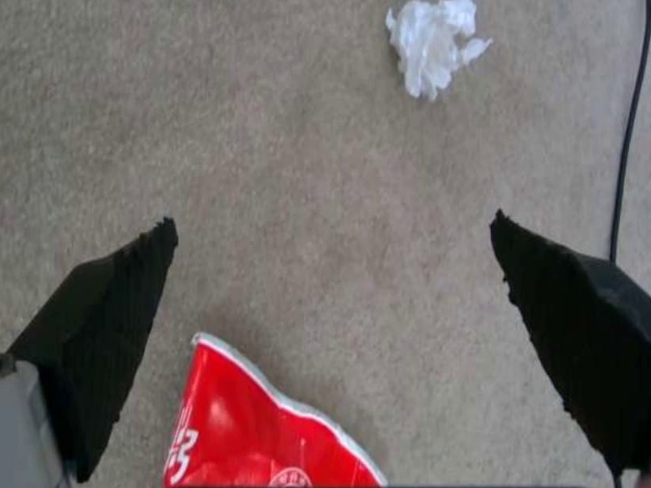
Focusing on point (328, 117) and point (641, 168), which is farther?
point (641, 168)

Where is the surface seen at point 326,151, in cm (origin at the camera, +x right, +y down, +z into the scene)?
(0.0, -5.1, 28.5)

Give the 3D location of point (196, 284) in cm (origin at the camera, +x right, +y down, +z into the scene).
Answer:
(-8.1, 1.9, 23.9)

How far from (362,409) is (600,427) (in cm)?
23.0

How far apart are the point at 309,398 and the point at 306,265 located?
0.07m

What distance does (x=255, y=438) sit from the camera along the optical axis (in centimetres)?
22.9

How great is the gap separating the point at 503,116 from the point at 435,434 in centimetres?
23.5

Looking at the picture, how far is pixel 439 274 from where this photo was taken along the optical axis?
1.137 ft

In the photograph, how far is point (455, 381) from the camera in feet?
1.17

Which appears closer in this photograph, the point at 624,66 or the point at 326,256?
the point at 326,256

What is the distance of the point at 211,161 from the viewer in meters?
0.24

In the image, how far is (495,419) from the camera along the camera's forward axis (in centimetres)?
38.6

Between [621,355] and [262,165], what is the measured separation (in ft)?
0.70

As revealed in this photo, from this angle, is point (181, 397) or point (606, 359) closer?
point (606, 359)

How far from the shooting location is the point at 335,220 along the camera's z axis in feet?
0.95

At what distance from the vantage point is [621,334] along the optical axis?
82 millimetres

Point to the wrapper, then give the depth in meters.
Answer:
[257, 427], 0.232 meters

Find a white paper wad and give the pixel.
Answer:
(432, 40)

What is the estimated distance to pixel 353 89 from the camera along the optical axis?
11.62 inches
